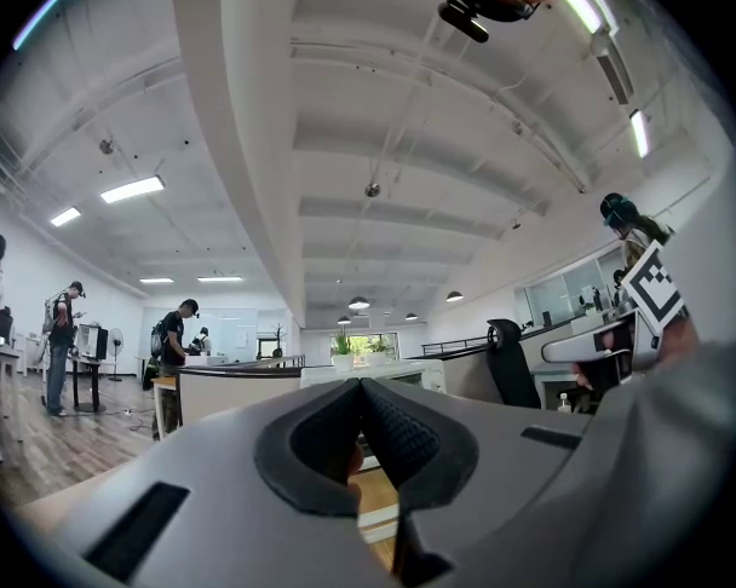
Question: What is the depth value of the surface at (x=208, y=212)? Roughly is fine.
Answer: 268 cm

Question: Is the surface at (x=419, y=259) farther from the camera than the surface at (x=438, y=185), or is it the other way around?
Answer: the surface at (x=419, y=259)

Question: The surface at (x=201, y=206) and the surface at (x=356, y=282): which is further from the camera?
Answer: the surface at (x=356, y=282)

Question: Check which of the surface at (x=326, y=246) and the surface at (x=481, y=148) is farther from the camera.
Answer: the surface at (x=326, y=246)

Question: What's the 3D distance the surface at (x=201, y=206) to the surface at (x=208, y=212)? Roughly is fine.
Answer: 20 cm

